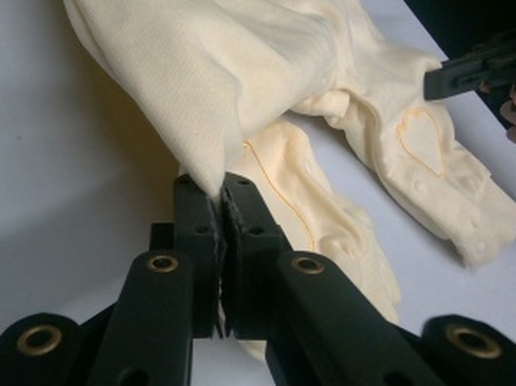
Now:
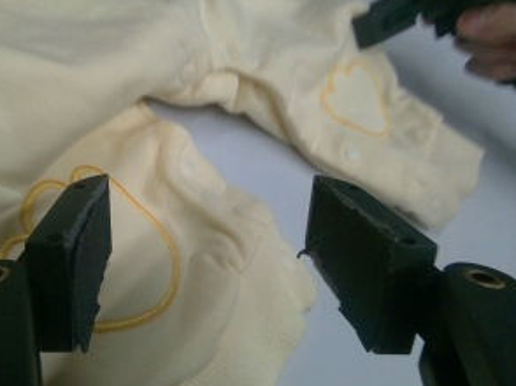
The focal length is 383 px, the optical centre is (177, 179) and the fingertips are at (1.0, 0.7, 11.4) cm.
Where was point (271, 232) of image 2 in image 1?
[372, 236]
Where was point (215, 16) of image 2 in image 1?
[340, 42]
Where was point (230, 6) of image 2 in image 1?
[348, 35]
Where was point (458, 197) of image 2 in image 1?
[499, 244]
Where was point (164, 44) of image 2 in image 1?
[323, 57]
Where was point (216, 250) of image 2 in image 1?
[341, 239]
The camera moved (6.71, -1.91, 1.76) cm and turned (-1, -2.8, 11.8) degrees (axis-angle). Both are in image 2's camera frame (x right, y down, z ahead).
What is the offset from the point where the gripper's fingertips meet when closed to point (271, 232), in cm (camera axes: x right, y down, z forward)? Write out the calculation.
In image 1: (372, 236)
Lens distortion: small
With the camera's turn undone = (372, 236) rotated by (1, 2.8, -11.8) degrees = (403, 187)
Parallax in x = 403 − 271 = 132 px
Pixels from centre = 403 − 177 = 226 px
Depth = (focal length × move right − pixels from centre × move ahead) ÷ parallax = (383 × 6.71 − 226 × 1.76) ÷ 132 = (2569.93 − 397.76) ÷ 132 = 2172.17 ÷ 132 = 16.5 cm
Right of the camera = (x − centre x) × depth ÷ focal length = (271 − 177) × 16.5 ÷ 383 = 4.0 cm
Down from the camera = (y − centre y) × depth ÷ focal length = (232 − 179) × 16.5 ÷ 383 = 2.3 cm
Offset = (right, down, depth) − fingertips = (4.0, 2.3, 16.5) − (1.0, 0.7, 11.4) = (3.0, 1.6, 5.1) cm
Between the fingers? no
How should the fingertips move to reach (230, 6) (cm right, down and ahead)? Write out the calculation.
In image 1: (348, 35)
Lens distortion: small
With the camera's turn undone = (348, 35) rotated by (1, 2.8, -11.8) degrees = (337, -11)
Parallax in x = 337 − 230 = 107 px
Pixels from centre = 337 − 177 = 160 px
Depth = (focal length × move right − pixels from centre × move ahead) ÷ parallax = (383 × 6.71 − 160 × 1.76) ÷ 107 = (2569.93 − 281.6) ÷ 107 = 2288.33 ÷ 107 = 21.4 cm
Right of the camera = (x − centre x) × depth ÷ focal length = (230 − 177) × 21.4 ÷ 383 = 3.0 cm
Down from the camera = (y − centre y) × depth ÷ focal length = (6 − 179) × 21.4 ÷ 383 = -9.7 cm
Offset = (right, down, depth) − fingertips = (3.0, -9.7, 21.4) − (1.0, 0.7, 11.4) = (2.0, -10.4, 10.0) cm
Between the fingers? no
